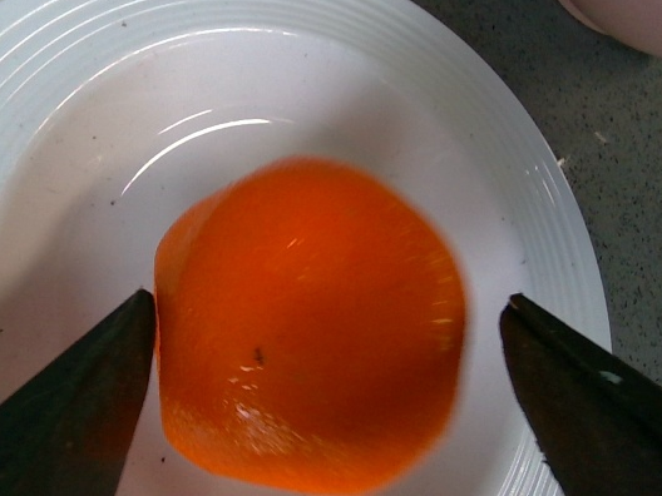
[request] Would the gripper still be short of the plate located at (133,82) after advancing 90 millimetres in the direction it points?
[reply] Nope.
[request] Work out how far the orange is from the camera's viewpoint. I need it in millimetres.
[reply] It's about 89 millimetres away.
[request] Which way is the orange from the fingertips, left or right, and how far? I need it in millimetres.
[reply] I'd say 4 millimetres to the left.
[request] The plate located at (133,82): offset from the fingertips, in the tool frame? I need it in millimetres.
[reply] Shift 50 millimetres to the left, 28 millimetres up and 61 millimetres forward.
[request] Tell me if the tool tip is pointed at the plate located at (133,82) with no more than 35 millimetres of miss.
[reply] Nope.
